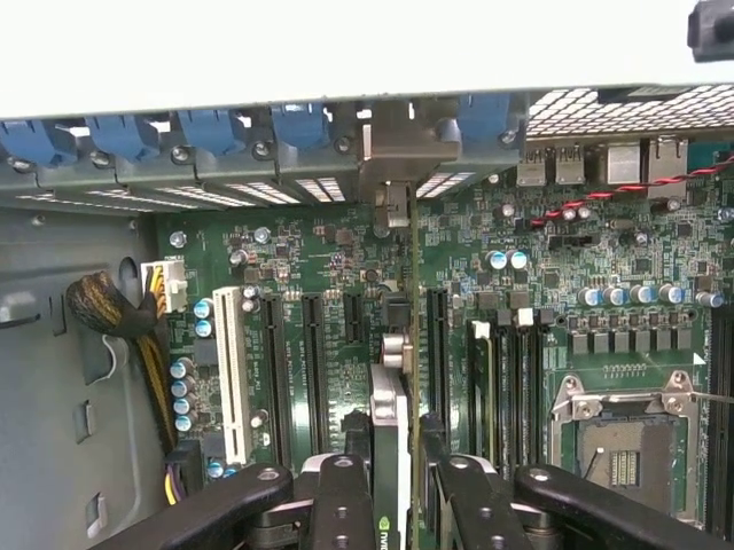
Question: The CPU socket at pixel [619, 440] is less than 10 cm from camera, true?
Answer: No.

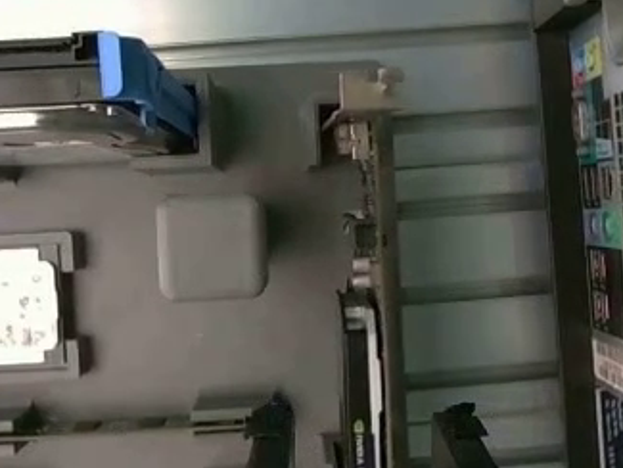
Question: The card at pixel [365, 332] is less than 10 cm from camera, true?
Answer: No.

